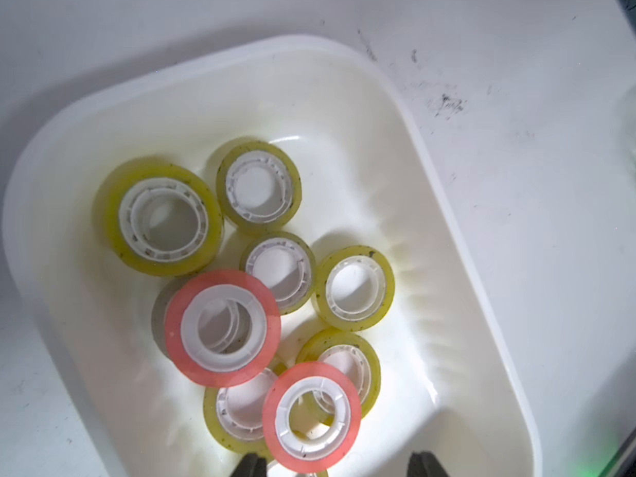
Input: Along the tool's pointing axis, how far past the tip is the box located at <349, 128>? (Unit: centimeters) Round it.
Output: about 14 centimeters
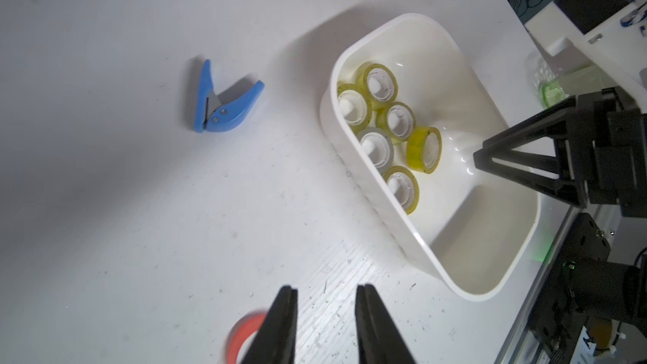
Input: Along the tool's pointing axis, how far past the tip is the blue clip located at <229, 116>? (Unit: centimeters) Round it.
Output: about 15 centimeters
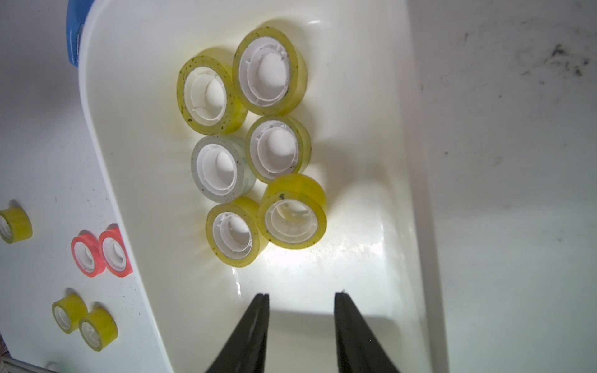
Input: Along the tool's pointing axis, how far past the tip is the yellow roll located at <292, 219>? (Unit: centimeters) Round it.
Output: about 6 centimeters
